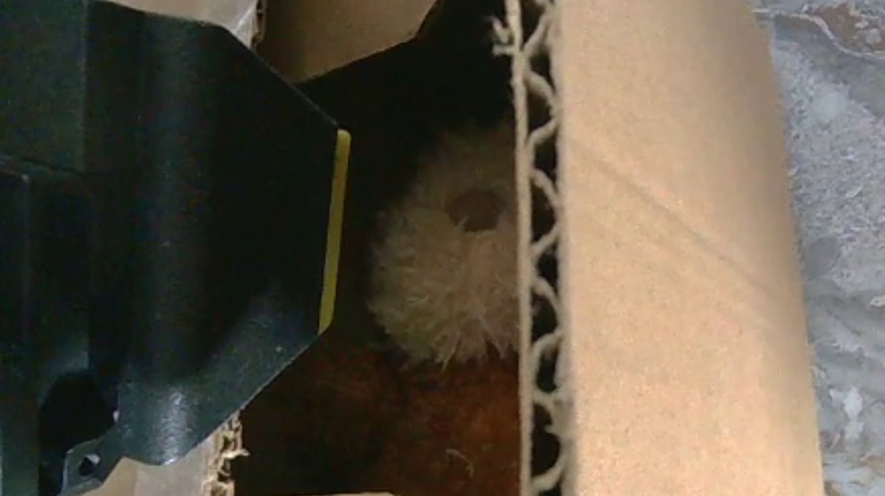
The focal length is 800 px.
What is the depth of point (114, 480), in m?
0.149
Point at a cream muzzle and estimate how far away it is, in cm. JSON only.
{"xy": [446, 261], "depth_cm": 21.4}
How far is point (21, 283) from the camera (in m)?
0.088
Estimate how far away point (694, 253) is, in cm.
15.2
